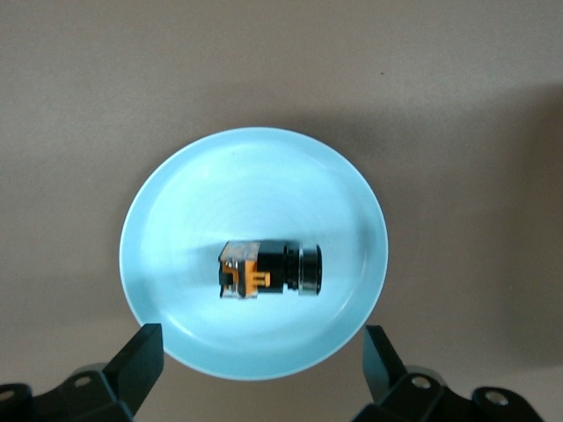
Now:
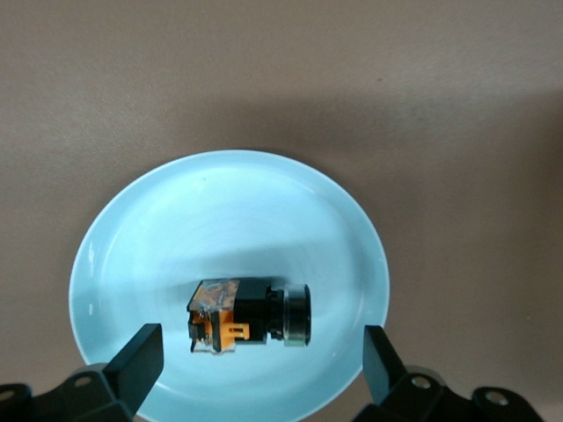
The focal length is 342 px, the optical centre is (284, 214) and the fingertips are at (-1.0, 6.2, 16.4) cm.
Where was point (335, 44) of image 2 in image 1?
[346, 42]
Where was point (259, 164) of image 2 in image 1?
[278, 141]
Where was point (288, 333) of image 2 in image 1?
[303, 283]
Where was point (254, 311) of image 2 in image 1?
[274, 263]
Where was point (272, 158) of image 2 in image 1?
[289, 135]
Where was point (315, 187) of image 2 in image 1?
[327, 163]
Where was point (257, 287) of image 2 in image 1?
[276, 245]
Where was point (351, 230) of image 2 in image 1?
[357, 202]
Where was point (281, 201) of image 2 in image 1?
[297, 174]
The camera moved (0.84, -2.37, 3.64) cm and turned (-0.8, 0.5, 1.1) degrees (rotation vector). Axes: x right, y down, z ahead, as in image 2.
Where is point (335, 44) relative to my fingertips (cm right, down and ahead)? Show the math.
Same point in image 1: (346, 42)
Lens distortion: small
Without the rotation = (346, 42) rotated by (0.8, -0.5, -1.1) degrees = (340, 35)
Disparity in y = 35 - 44 = -9 px, too small to triangulate
Estimated depth ≈ 19.1 cm
Right of the camera = (x - centre x) · depth / focal length = (335 - 284) · 19.1 / 342 = 2.8 cm
Down from the camera = (y - centre y) · depth / focal length = (44 - 214) · 19.1 / 342 = -9.5 cm
Offset = (right, down, depth) - fingertips = (2.8, -9.5, 19.1) - (-1.0, 6.2, 16.4) = (3.8, -15.7, 2.7) cm
Between the fingers? no
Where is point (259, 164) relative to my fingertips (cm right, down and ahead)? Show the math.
Same point in image 1: (278, 141)
Lens distortion: small
Without the rotation = (278, 141) rotated by (0.8, -0.5, -1.1) degrees = (274, 136)
Disparity in y = 136 - 164 = -28 px
Pixels from centre = 136 - 214 = -78 px
Depth = (focal length · move down - pixels from centre · move ahead) / disparity = (342 · (-2.37) - (-78) · 3.64) / (-28) = (-810.54 - (-283.92)) / (-28) = -526.62 / (-28) = 18.8 cm
Right of the camera = (x - centre x) · depth / focal length = (259 - 284) · 18.8 / 342 = -1.4 cm
Down from the camera = (y - centre y) · depth / focal length = (164 - 214) · 18.8 / 342 = -2.7 cm
Offset = (right, down, depth) - fingertips = (-1.4, -2.7, 18.8) - (-1.0, 6.2, 16.4) = (-0.4, -8.9, 2.4) cm
Between the fingers? no
